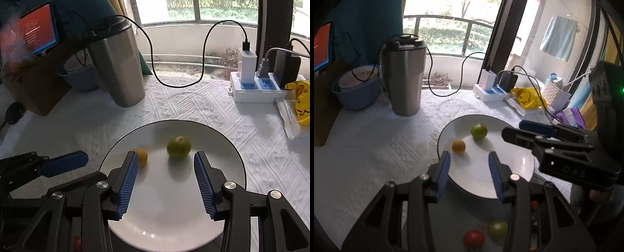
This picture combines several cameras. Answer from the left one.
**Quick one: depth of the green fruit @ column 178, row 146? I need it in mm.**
197 mm.

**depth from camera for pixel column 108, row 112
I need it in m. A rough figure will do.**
0.32 m.

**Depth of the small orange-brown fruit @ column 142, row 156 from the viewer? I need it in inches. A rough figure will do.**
8 in.

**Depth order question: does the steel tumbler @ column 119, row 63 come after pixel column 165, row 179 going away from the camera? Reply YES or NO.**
YES.

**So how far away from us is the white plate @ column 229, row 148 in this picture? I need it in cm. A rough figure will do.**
18 cm.

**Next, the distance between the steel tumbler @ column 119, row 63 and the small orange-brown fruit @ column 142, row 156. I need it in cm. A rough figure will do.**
15 cm.

